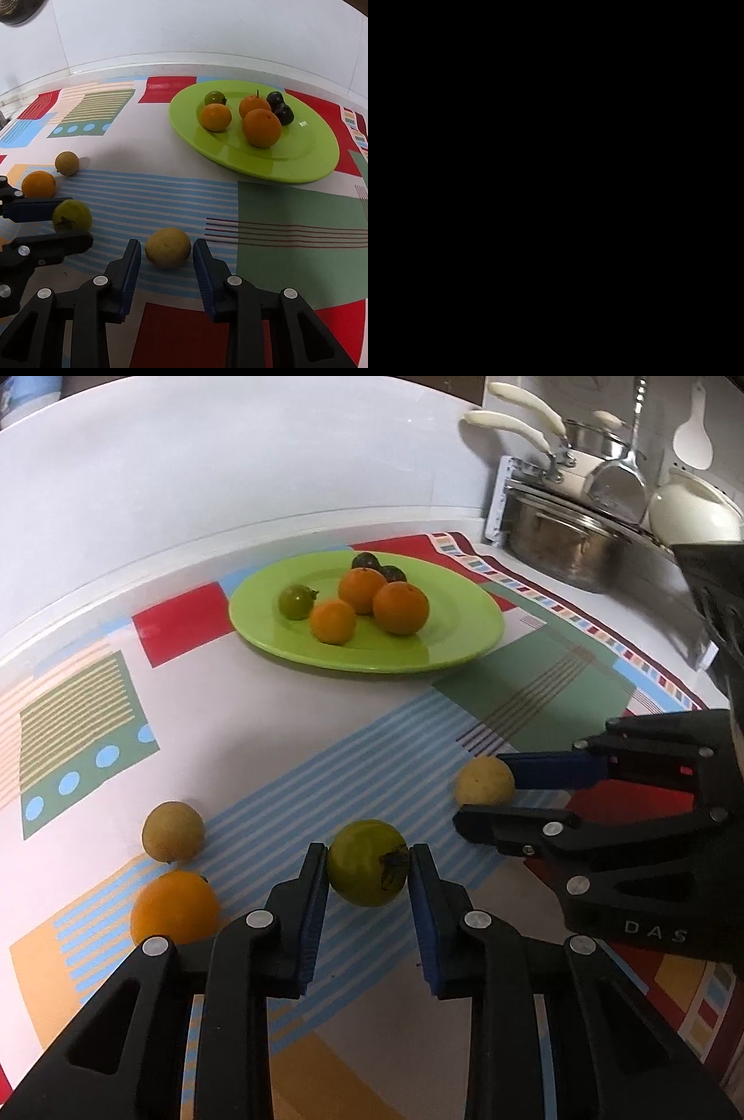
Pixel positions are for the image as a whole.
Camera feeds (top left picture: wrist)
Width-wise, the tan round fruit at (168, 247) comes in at 1.1 inches.
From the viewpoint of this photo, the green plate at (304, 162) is 5.9 inches away.
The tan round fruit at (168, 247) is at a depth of 4.2 inches.
